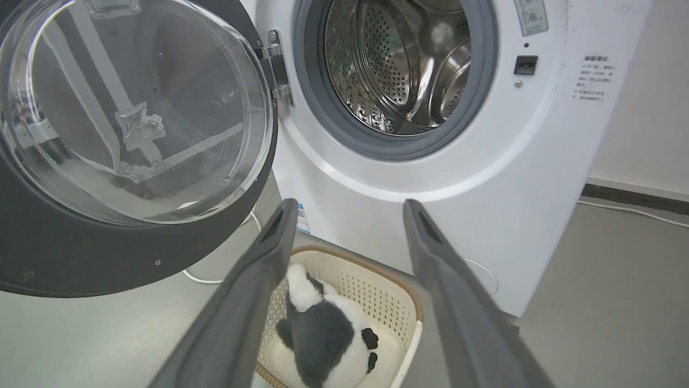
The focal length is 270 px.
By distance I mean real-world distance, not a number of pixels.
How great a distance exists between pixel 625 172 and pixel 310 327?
3.102 ft

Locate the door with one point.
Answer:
(134, 259)

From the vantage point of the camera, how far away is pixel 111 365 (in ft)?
1.800

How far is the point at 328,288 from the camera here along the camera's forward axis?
53.3cm

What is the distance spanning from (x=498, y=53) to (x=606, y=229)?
702mm

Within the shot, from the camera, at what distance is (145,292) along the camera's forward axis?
2.322ft

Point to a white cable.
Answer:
[206,282]

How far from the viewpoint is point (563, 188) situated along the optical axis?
0.339 meters

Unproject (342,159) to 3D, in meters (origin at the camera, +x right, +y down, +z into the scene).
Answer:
(-0.004, -0.066, 0.561)

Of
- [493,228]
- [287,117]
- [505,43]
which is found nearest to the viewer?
[505,43]

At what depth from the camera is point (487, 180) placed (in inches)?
15.35

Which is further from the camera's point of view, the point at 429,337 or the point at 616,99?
the point at 429,337

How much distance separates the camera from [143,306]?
67.0cm

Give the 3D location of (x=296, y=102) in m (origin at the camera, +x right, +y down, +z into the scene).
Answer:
(-0.098, -0.182, 0.547)

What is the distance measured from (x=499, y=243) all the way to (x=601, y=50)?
11.66 inches

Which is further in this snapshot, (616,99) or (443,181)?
(443,181)

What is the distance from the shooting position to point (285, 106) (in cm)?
56.7

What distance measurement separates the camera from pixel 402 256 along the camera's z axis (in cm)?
59.5

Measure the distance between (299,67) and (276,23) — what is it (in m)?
0.083
